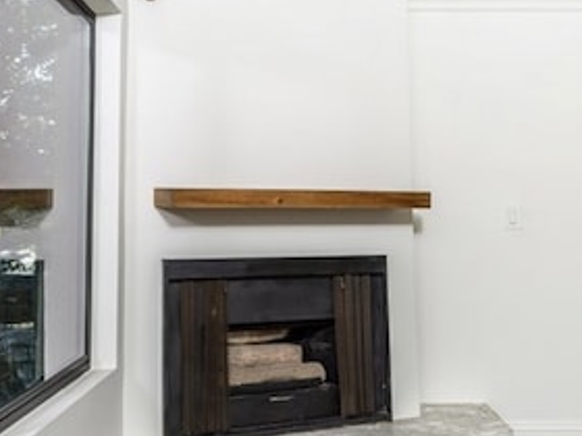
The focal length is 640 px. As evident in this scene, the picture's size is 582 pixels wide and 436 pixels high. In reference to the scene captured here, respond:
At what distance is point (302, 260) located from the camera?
9.19ft

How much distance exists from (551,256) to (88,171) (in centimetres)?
227

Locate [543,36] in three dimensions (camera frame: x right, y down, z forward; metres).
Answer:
(1.35, -0.97, 3.23)

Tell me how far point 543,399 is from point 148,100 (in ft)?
7.93

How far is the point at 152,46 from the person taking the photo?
107 inches

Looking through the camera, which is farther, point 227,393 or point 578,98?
point 578,98

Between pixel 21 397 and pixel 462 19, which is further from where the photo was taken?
pixel 462 19

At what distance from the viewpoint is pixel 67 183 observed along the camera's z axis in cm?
237

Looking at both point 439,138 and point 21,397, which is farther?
point 439,138

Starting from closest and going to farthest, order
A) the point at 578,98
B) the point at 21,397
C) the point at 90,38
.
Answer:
the point at 21,397 → the point at 90,38 → the point at 578,98

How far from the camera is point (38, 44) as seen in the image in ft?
6.81

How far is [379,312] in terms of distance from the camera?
2.88 m

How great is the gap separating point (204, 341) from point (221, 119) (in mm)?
935

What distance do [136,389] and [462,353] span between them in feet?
5.25

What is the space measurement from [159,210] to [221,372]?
2.33ft

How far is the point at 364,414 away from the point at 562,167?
5.28 feet

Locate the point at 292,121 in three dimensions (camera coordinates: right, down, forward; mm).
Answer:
(12, -442, 2867)

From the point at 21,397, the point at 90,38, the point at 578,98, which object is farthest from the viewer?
the point at 578,98

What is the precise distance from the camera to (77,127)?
2.47m

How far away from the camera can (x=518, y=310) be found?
3241 millimetres

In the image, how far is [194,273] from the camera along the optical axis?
105 inches

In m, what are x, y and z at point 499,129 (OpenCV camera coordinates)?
(1.10, -0.47, 3.25)

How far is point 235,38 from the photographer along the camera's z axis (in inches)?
110
